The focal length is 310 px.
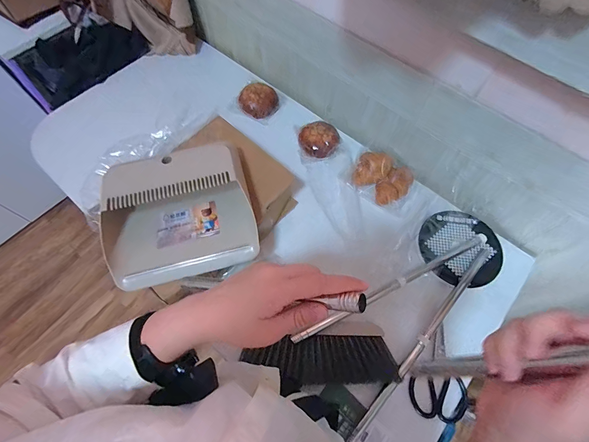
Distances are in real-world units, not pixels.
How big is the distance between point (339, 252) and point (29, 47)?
1071 millimetres

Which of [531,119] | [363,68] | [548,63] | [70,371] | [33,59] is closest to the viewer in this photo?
[70,371]

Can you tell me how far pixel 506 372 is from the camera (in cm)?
24.3

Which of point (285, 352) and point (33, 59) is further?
point (33, 59)

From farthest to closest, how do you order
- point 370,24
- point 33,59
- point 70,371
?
point 33,59 > point 370,24 > point 70,371

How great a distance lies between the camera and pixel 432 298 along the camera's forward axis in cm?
63.5

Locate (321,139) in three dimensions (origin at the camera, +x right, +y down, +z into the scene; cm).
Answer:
(6.6, -20.0, 77.0)

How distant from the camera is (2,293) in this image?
127.5 centimetres

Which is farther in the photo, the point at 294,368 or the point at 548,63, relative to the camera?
the point at 294,368

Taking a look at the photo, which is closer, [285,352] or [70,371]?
[70,371]

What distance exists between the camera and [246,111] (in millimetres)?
842

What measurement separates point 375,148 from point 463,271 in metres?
0.36

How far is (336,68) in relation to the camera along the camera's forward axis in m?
0.74

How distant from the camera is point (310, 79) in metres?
0.82

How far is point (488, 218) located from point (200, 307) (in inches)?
27.11

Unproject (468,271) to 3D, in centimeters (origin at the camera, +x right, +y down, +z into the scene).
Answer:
(36.6, 10.6, 65.3)

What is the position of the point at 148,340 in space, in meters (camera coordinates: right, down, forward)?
(-0.133, 0.109, 0.284)

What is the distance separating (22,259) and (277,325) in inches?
62.23

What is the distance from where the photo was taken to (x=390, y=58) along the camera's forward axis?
619mm

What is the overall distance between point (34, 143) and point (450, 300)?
1.09 meters

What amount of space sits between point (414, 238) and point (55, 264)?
4.843 feet

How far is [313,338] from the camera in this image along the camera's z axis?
1.909ft

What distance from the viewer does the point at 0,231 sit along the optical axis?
1.35 metres
